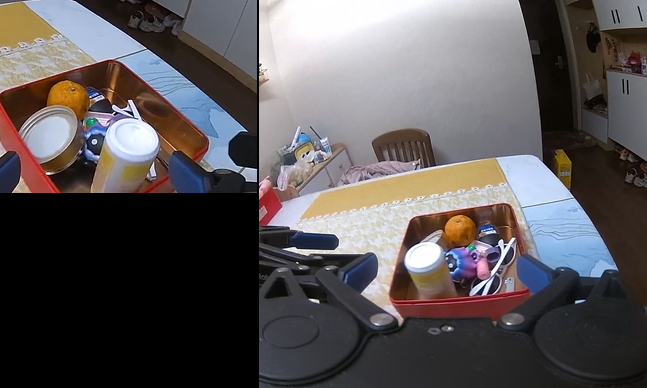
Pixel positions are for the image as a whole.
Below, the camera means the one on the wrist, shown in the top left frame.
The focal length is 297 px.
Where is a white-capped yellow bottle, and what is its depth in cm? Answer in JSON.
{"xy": [123, 166], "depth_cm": 22.7}
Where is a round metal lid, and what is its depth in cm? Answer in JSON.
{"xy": [51, 138], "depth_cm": 30.3}
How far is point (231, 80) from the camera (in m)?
1.95
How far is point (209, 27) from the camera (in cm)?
202.9
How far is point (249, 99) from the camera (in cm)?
181.2
